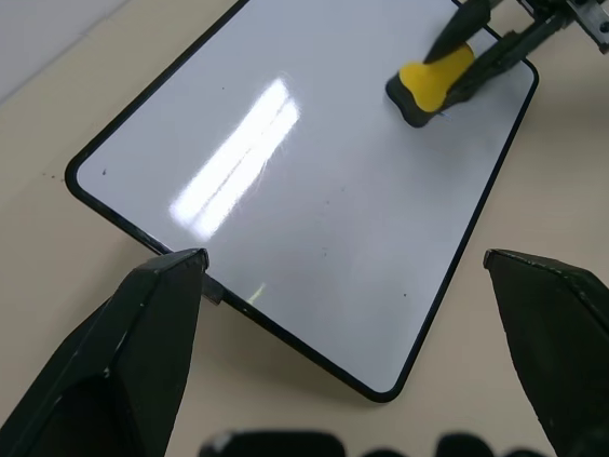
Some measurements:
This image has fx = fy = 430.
### What's the length of the vector from point (543, 269) to point (552, 325), in mm? Leave out the unit.
11

### How long would a straight line from point (253, 126) to point (559, 276) be, in mm? Leave out the unit.
157

### how far away is point (251, 99) from point (352, 55)
Answer in mm. Leave out the unit.
66

### If you measured from the camera, would point (552, 325) or point (253, 126) be closer?
point (552, 325)

### camera to point (352, 55) distance pls
Answer in mm. Leave out the unit.
230

### Depth-wise, how much farther is point (251, 99) than point (543, 269), in mm? Leave out the unit.
126

